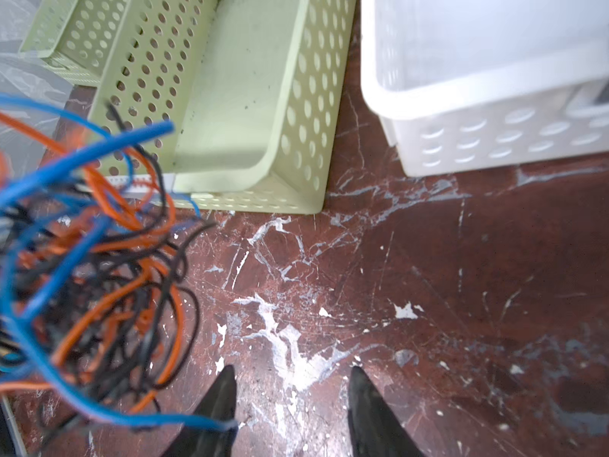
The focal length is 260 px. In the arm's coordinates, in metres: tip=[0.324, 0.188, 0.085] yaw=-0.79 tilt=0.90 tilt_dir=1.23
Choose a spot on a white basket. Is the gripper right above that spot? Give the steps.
White basket: pixel (487, 78)
Going straight down, the gripper lands at: (347, 353)
Error right in the picture ≈ 0.077 m
Error up in the picture ≈ 0.084 m
Picture right, in the arm's axes = (cos(yaw), sin(yaw)) = (cos(-0.79), sin(-0.79)) = (0.704, -0.710)
Picture up, in the arm's axes = (-sin(yaw), cos(yaw)) = (0.710, 0.704)
Move = error right * picture right + error up * picture up = 0.077 * (0.704, -0.710) + 0.084 * (0.710, 0.704) = (0.114, 0.004) m
Goal = tip + move = (0.324, 0.188) + (0.114, 0.004) = (0.438, 0.192) m
Length of the move = sqrt(0.114^2 + 0.004^2) = 0.114 m
Lined up (within 0.02 m)? 0.114 >= 0.02, so no
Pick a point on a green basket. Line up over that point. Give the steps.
Green basket: pixel (238, 70)
Going straight down, the gripper lands at: (347, 353)
Error right in the picture ≈ -0.094 m
Error up in the picture ≈ 0.253 m
Picture right, in the arm's axes = (cos(yaw), sin(yaw)) = (cos(-0.79), sin(-0.79)) = (0.704, -0.710)
Picture up, in the arm's axes = (-sin(yaw), cos(yaw)) = (0.710, 0.704)
Move = error right * picture right + error up * picture up = -0.094 * (0.704, -0.710) + 0.253 * (0.710, 0.704) = (0.113, 0.245) m
Goal = tip + move = (0.324, 0.188) + (0.113, 0.245) = (0.437, 0.433) m
Length of the move = sqrt(0.113^2 + 0.245^2) = 0.270 m
Lined up before moving (within 0.02 m)? 0.270 >= 0.02, so no
